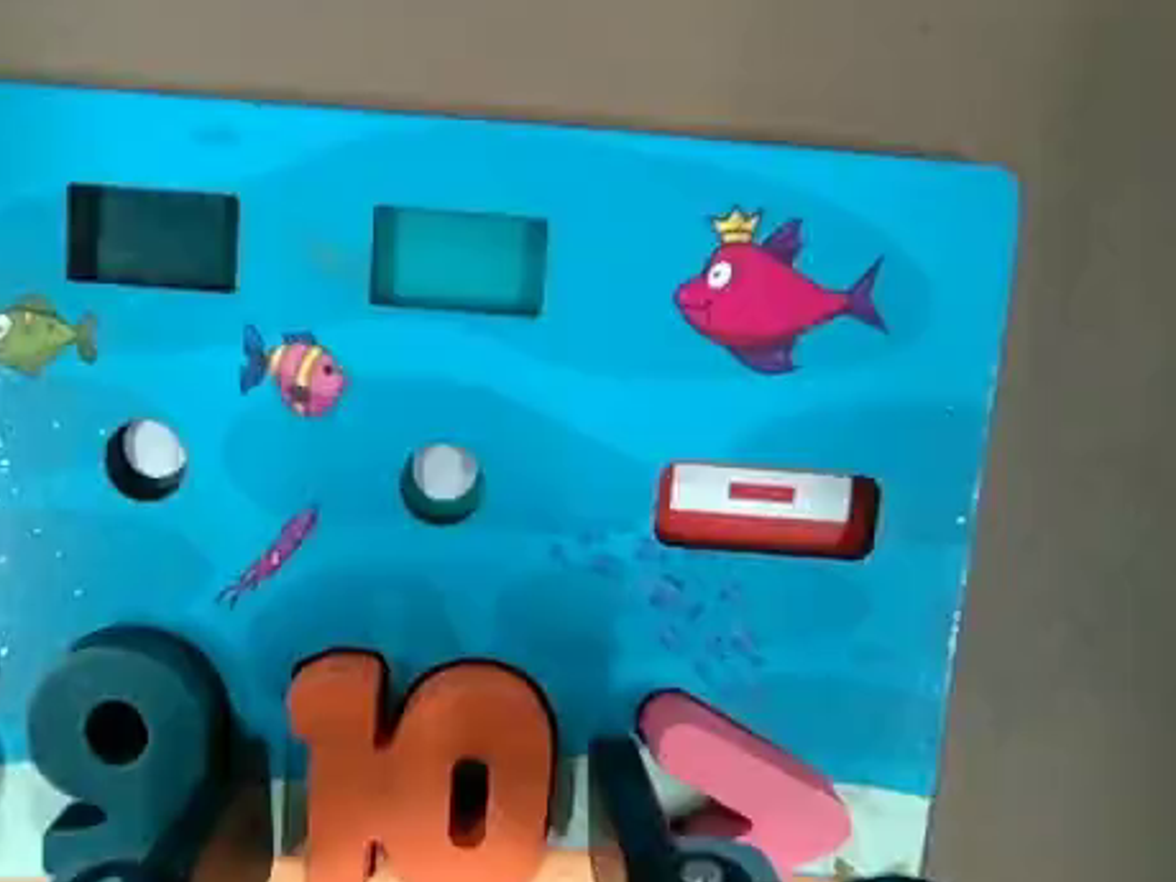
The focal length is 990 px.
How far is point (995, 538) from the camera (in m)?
0.16
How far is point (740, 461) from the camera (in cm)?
15.1
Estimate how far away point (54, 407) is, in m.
0.15
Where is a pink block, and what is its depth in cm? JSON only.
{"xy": [788, 811], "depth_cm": 15.2}
